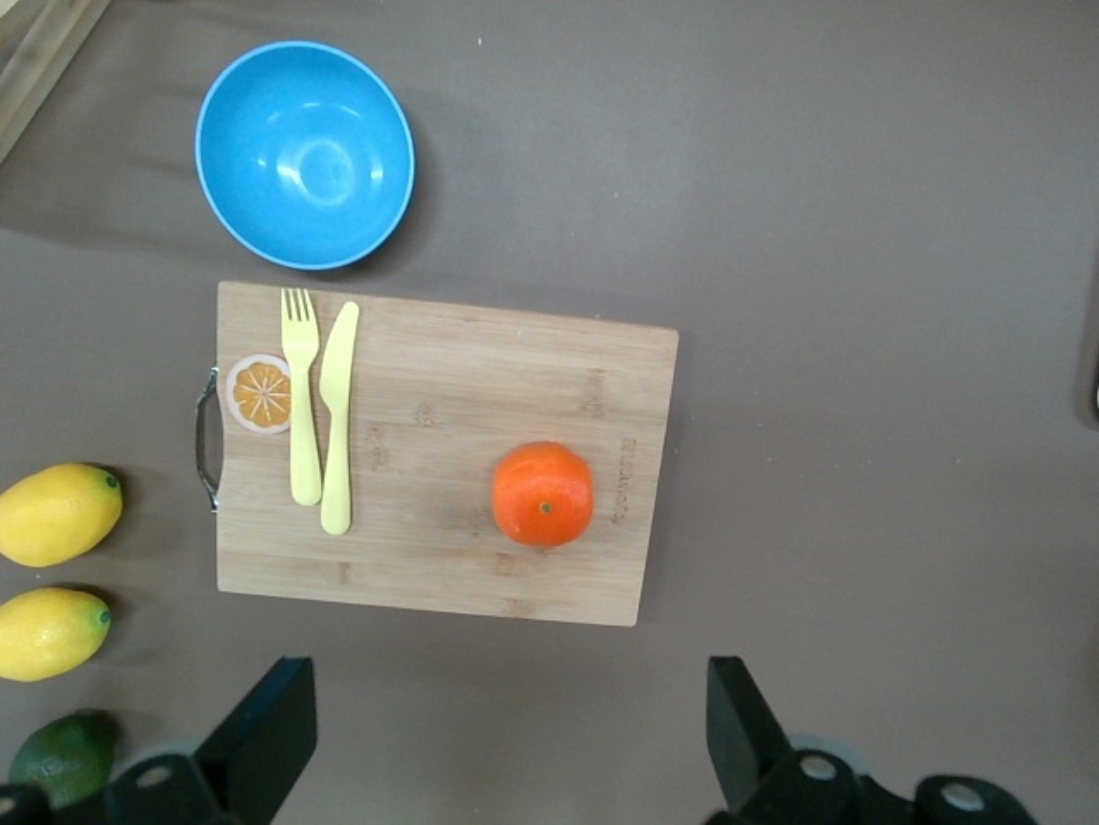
If you faced the camera, which of your ears, left or right, would be nearer to the blue bowl at pixel (303, 136)?
=> Right
If a hook dragged the blue bowl at pixel (303, 136) horizontally until it reached the nearer side edge of the picture, would it move left or right?
=> Left
